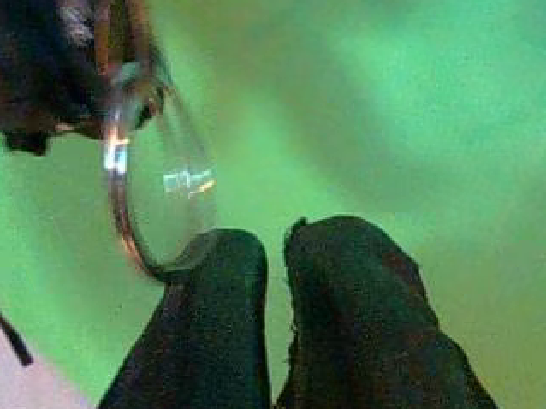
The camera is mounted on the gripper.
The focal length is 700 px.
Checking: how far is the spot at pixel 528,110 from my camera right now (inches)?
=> 8.1 in.
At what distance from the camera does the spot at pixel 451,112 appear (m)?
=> 0.219 m.
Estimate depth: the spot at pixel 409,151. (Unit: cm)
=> 23.0 cm.
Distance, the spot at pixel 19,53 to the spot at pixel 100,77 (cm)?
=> 0.9 cm.
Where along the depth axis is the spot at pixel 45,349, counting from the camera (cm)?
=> 40.7 cm.
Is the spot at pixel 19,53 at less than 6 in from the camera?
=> Yes.
